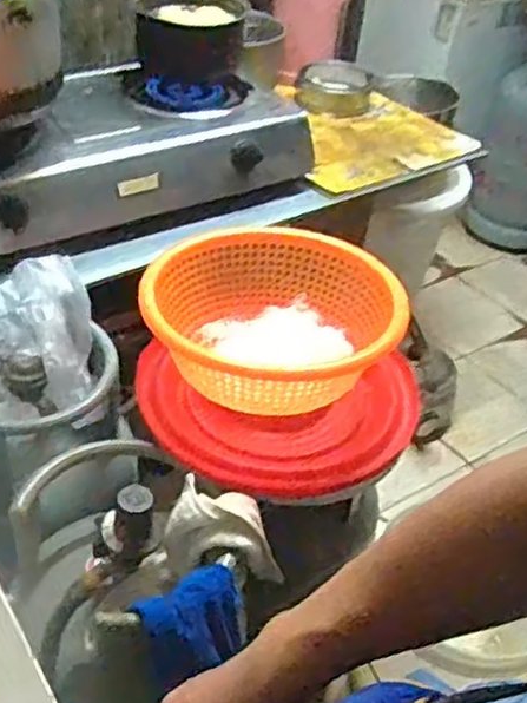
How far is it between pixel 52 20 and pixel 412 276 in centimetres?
99.0

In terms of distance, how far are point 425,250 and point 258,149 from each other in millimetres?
639

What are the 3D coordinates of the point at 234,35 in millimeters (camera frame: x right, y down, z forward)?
(-54, -544, 1411)

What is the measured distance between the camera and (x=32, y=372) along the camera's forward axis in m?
1.029

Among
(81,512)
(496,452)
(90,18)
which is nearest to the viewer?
(81,512)

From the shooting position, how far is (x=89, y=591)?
825 millimetres

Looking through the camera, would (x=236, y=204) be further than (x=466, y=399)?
No

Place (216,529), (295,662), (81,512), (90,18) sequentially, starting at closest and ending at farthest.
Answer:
(295,662) < (216,529) < (81,512) < (90,18)

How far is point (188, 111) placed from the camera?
4.609ft

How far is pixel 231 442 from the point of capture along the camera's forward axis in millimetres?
965

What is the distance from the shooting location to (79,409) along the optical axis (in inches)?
41.65

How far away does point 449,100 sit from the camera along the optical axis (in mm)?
1775

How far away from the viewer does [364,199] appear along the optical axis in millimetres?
1485

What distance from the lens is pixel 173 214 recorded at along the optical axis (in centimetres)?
130.3

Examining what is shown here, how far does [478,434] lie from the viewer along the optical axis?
186.8cm

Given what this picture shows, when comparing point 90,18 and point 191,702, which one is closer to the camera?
point 191,702

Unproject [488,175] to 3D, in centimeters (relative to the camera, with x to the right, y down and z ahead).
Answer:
(65.7, -51.2, 242.7)

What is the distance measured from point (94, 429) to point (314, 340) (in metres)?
0.330

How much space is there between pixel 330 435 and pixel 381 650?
543 mm

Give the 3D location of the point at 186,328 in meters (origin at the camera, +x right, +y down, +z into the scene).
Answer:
(-0.104, -0.029, 1.058)

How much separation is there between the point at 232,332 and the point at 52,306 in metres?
0.249

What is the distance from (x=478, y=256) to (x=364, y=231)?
107.0 centimetres
